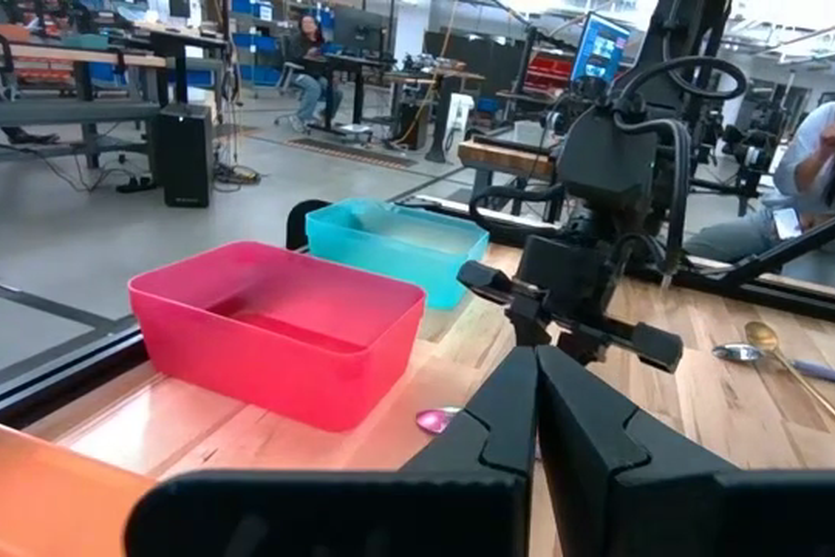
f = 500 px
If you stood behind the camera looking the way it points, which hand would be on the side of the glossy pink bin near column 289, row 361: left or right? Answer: Left
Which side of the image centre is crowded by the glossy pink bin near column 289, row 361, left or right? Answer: Left
